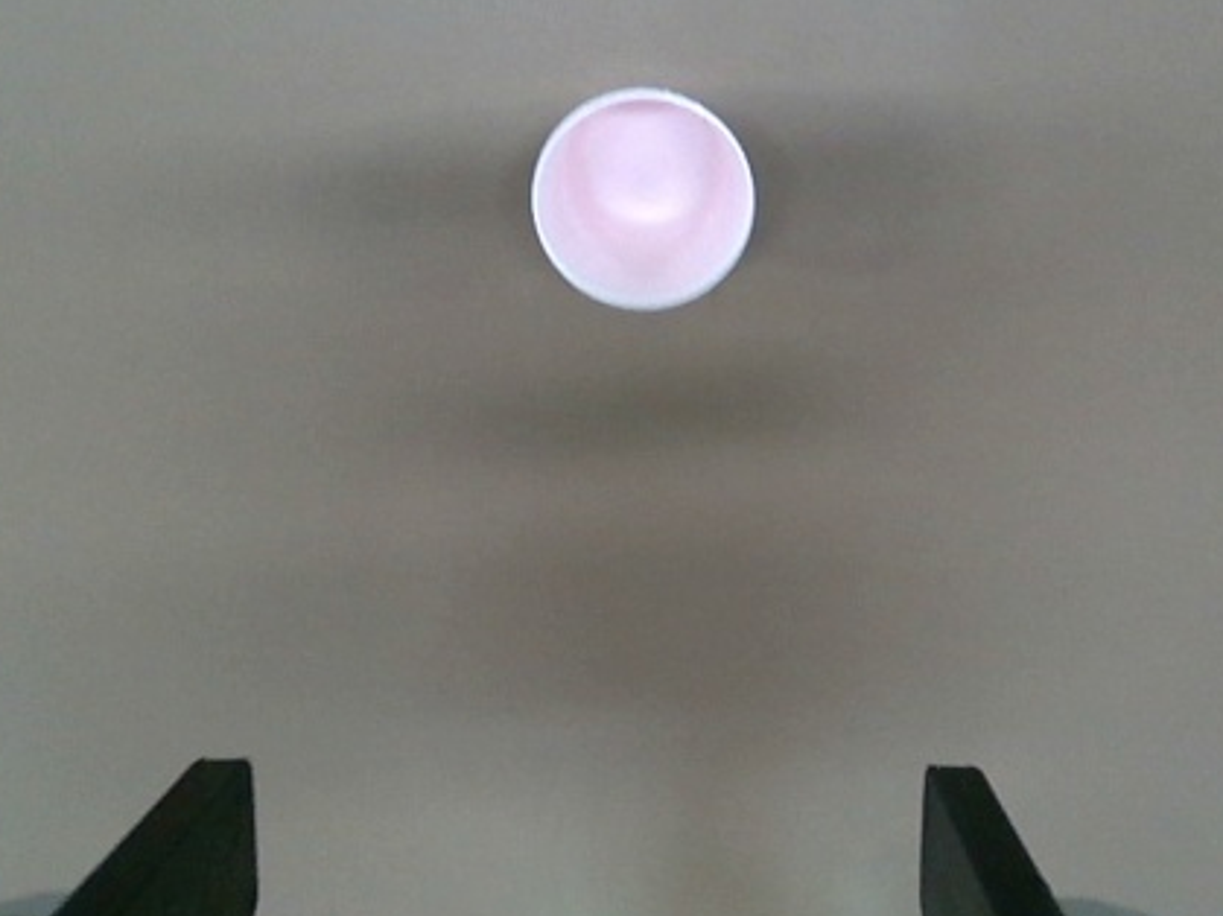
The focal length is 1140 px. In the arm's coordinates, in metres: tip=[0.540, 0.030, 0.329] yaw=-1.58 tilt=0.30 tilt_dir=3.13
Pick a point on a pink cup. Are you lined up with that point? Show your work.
Pink cup: at (640, 176)
Where the gripper would land: (637, 244)
Offset right in the image: about 0.001 m
Offset up in the image: about 0.023 m
Image right, in the arm's axes = (cos(yaw), sin(yaw)) = (cos(-1.58), sin(-1.58)) = (-0.009, -1.000)
Image up, in the arm's axes = (-sin(yaw), cos(yaw)) = (1.000, -0.009)
Move = offset right * image right + offset up * image up = 0.001 * (-0.009, -1.000) + 0.023 * (1.000, -0.009) = (0.023, -0.001) m
New position = tip + move = (0.540, 0.030) + (0.023, -0.001) = (0.563, 0.029) m
Length of the move = sqrt(0.023^2 + (-0.001)^2) = 0.023 m
Lined up (within 0.02 m)? 0.023 >= 0.02, so no
